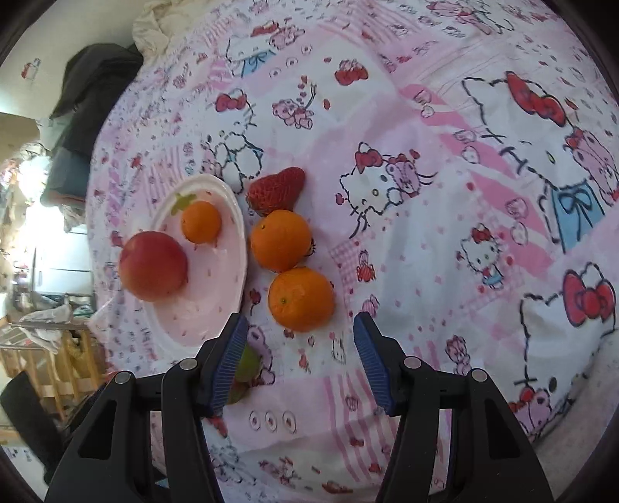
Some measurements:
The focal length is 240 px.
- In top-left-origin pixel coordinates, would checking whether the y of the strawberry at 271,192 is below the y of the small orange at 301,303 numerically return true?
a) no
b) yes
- b
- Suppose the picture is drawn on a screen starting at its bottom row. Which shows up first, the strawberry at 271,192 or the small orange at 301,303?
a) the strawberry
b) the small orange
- b
